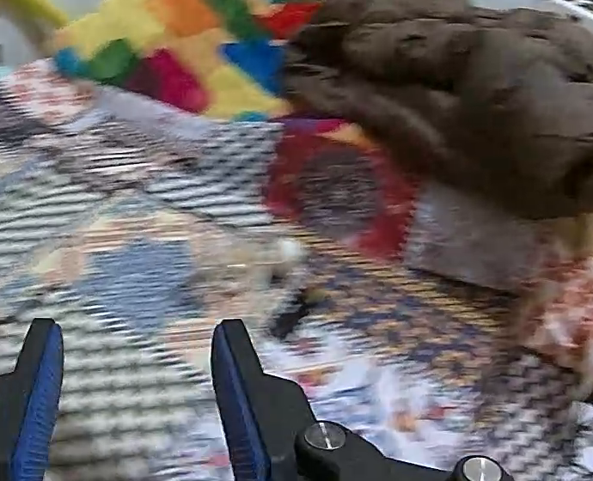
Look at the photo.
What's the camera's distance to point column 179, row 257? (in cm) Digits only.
53.3
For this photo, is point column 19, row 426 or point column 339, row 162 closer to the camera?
point column 19, row 426
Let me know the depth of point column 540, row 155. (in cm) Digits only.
48.6
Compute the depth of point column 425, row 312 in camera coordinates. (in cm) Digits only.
53.6
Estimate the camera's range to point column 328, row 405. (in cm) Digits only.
43.3
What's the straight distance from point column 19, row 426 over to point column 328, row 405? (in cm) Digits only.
37.9
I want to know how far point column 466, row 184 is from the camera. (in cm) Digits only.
61.0
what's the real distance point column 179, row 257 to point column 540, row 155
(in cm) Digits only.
38.3
